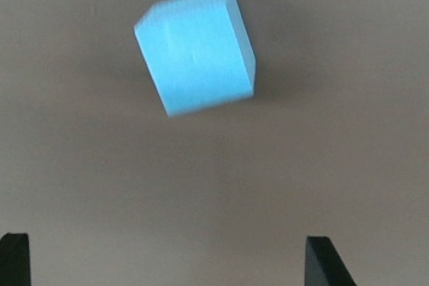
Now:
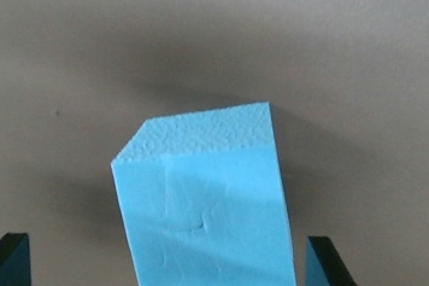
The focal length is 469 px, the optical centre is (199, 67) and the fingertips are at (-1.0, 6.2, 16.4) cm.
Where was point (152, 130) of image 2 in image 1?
[158, 8]
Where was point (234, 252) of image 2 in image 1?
[212, 72]
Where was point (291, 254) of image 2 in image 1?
[245, 68]
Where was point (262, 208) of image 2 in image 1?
[224, 43]
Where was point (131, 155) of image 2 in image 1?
[145, 22]
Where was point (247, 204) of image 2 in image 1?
[215, 41]
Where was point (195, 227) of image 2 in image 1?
[188, 60]
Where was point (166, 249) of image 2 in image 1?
[174, 76]
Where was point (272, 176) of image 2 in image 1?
[227, 22]
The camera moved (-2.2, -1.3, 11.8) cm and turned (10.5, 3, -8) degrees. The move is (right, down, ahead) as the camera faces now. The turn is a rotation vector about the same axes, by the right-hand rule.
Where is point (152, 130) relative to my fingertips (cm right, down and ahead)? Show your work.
Same point in image 1: (158, 8)
Lens distortion: small
Without the rotation = (158, 8) rotated by (-10.5, -3, 8) degrees = (136, 87)
Parallax in y = 87 − 130 = -43 px
Pixels from centre = 87 − 67 = 20 px
Depth = (focal length × move down − pixels from centre × move ahead) / parallax = (469 × (-1.3) − 20 × 11.8) / (-43) = (-609.7 − 236) / (-43) = -845.7 / (-43) = 19.7 cm
Right of the camera = (x − centre x) × depth / focal length = (152 − 199) × 19.7 / 469 = -2.0 cm
Down from the camera = (y − centre y) × depth / focal length = (130 − 67) × 19.7 / 469 = 2.6 cm
Offset = (right, down, depth) − fingertips = (-2.0, 2.6, 19.7) − (-1.0, 6.2, 16.4) = (-1.0, -3.6, 3.3) cm
Between the fingers? no
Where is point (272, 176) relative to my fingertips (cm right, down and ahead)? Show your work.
Same point in image 1: (227, 22)
Lens distortion: small
Without the rotation = (227, 22) rotated by (-10.5, -3, 8) degrees = (202, 111)
Parallax in x = 202 − 272 = -70 px
Pixels from centre = 202 − 199 = 3 px
Depth = (focal length × move right − pixels from centre × move ahead) / parallax = (469 × (-2.2) − 3 × 11.8) / (-70) = (-1031.8 − 35.4) / (-70) = -1067.2 / (-70) = 15.2 cm
Right of the camera = (x − centre x) × depth / focal length = (272 − 199) × 15.2 / 469 = 2.4 cm
Down from the camera = (y − centre y) × depth / focal length = (176 − 67) × 15.2 / 469 = 3.5 cm
Offset = (right, down, depth) − fingertips = (2.4, 3.5, 15.2) − (-1.0, 6.2, 16.4) = (3.4, -2.7, -1.2) cm
Between the fingers? no
